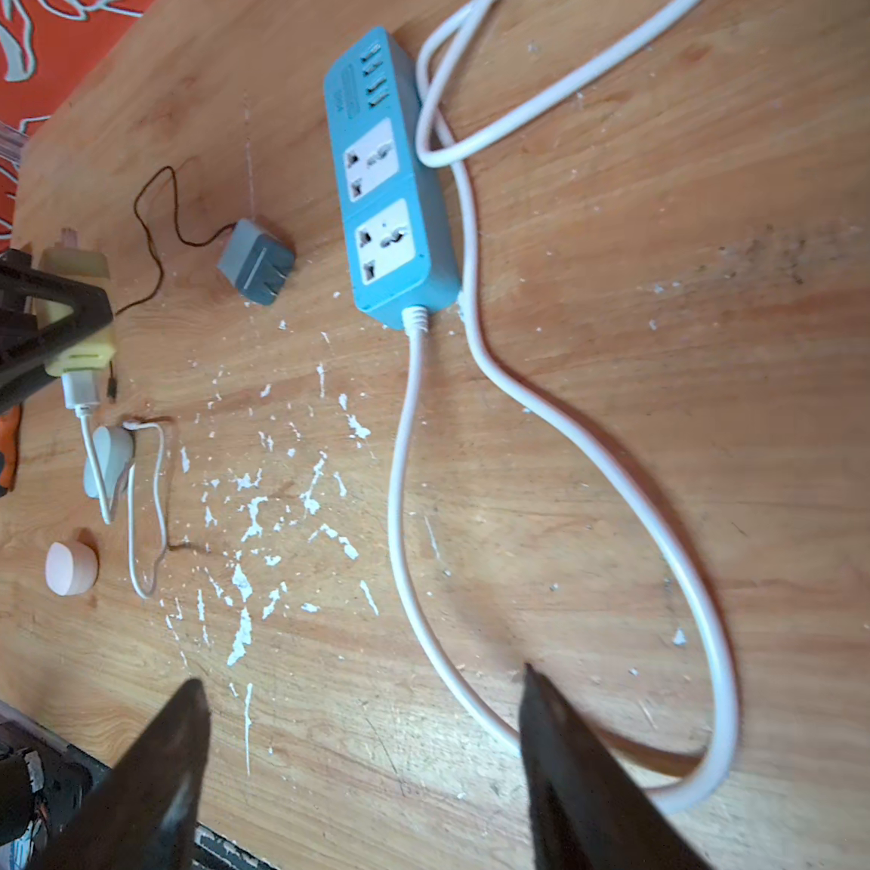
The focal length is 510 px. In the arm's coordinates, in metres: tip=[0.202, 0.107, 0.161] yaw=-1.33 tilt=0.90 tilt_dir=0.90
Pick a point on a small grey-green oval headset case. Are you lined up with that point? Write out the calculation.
Small grey-green oval headset case: pixel (109, 455)
Going straight down, the gripper lands at: (591, 610)
Gap right in the image ≈ -0.381 m
Gap up in the image ≈ 0.087 m
Image right, in the arm's axes = (cos(yaw), sin(yaw)) = (cos(-1.33), sin(-1.33)) = (0.238, -0.971)
Image up, in the arm's axes = (-sin(yaw), cos(yaw)) = (0.971, 0.238)
Move = gap right × image right + gap up × image up = -0.381 × (0.238, -0.971) + 0.087 × (0.971, 0.238) = (-0.006, 0.391) m
Goal = tip + move = (0.202, 0.107) + (-0.006, 0.391) = (0.196, 0.498) m
Distance to move = √((-0.006)² + 0.391²) = 0.391 m
Lined up (within 0.02 m)? 0.391 ≥ 0.02, so no
